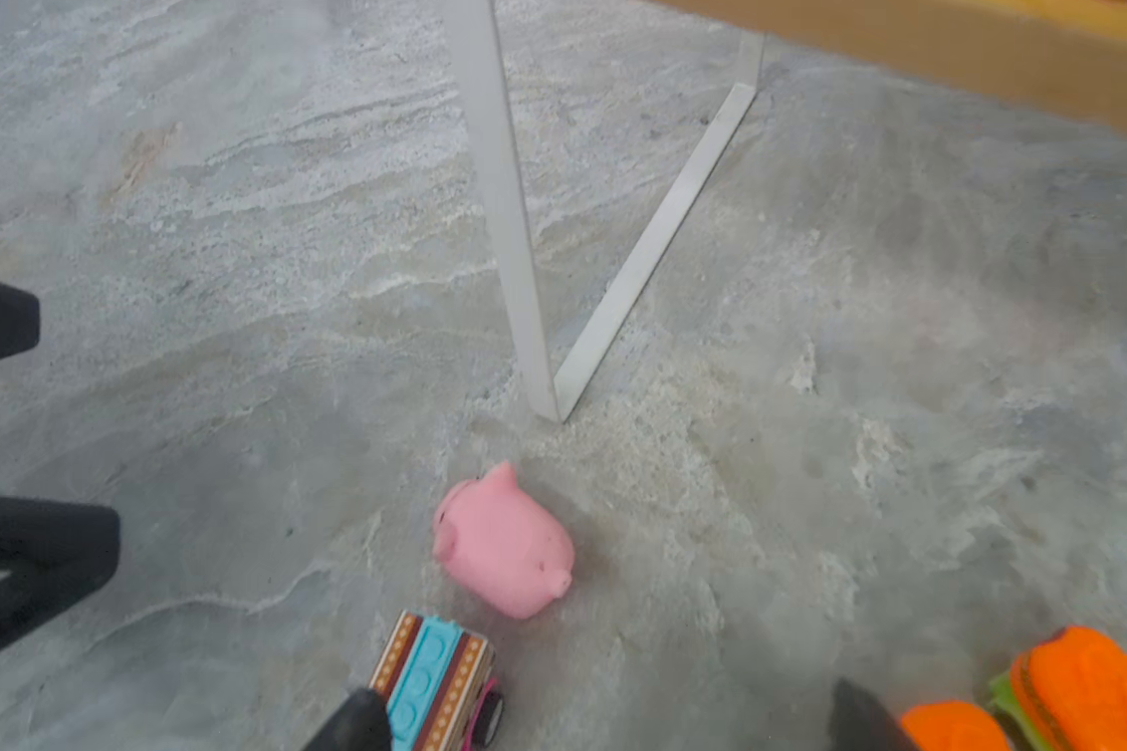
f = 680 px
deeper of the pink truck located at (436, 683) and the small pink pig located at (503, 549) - The small pink pig
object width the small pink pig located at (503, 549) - 4.2 cm
